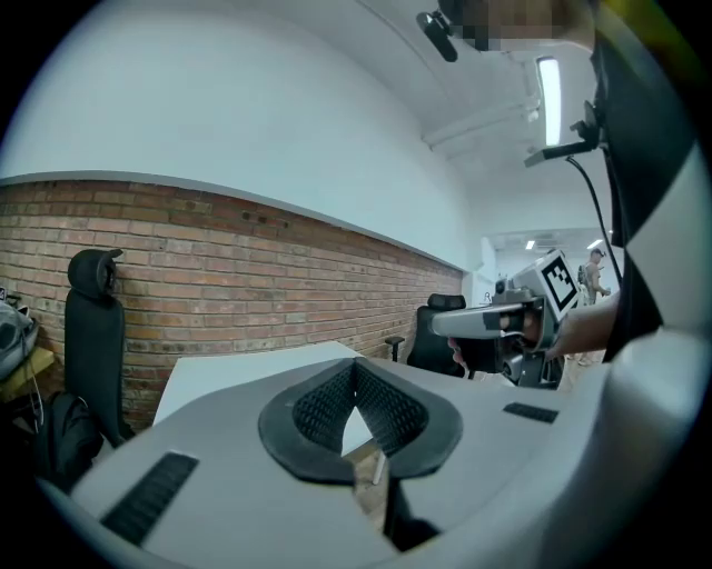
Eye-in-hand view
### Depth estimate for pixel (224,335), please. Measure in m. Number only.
0.591

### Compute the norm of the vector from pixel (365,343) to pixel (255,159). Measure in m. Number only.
1.219

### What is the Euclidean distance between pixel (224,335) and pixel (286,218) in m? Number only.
0.608

